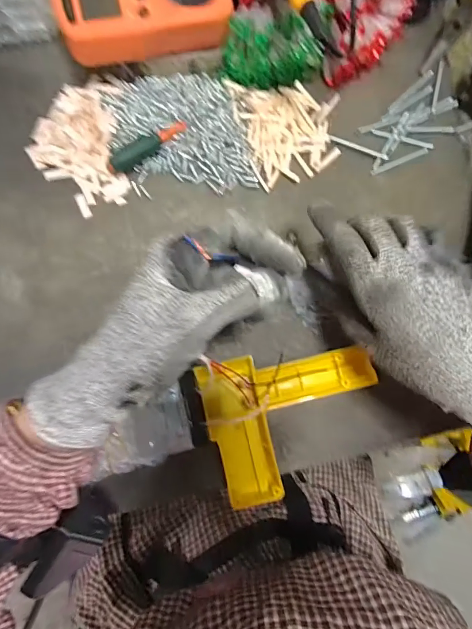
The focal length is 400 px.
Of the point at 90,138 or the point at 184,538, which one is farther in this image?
the point at 184,538

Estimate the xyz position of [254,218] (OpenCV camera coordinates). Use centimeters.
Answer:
(1.7, -8.6, 35.9)

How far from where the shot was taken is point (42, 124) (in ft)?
1.100

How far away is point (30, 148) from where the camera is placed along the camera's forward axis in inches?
13.14

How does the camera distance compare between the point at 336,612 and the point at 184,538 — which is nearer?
the point at 336,612

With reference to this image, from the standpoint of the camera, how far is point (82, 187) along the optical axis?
1.102 ft

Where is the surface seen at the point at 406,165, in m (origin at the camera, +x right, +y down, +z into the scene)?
(0.165, -0.144, 0.385)

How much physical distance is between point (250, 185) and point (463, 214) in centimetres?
21.2

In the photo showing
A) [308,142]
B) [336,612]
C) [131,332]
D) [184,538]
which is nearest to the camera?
[131,332]

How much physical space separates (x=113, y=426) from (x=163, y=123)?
25.6cm

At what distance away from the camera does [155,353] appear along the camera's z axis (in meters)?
0.204

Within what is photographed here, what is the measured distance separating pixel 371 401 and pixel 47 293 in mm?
299

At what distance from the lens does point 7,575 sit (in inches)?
10.16

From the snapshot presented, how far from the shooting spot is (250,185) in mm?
362

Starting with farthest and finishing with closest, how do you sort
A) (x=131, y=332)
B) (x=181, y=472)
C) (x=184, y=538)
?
(x=184, y=538), (x=181, y=472), (x=131, y=332)

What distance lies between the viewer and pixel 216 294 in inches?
8.36

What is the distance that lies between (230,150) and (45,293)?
8.01 inches

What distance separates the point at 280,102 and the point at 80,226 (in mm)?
212

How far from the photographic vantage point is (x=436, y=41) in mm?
396

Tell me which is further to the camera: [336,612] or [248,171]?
[248,171]

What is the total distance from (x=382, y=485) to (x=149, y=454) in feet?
3.451

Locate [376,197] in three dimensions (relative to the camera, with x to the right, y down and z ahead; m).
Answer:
(0.134, -0.112, 0.380)

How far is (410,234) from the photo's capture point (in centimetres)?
27.6
